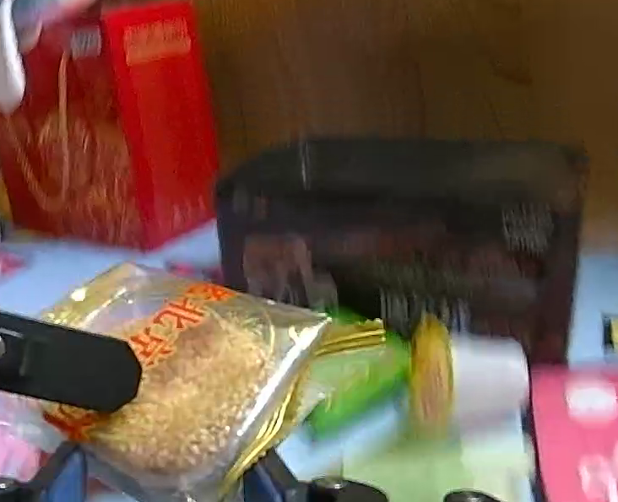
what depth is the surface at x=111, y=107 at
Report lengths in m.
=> 0.447 m, roughly.
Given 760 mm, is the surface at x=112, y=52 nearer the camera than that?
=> Yes
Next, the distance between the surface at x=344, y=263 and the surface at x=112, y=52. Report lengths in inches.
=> Roughly 9.5 in.
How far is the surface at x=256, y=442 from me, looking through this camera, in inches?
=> About 4.8 in.
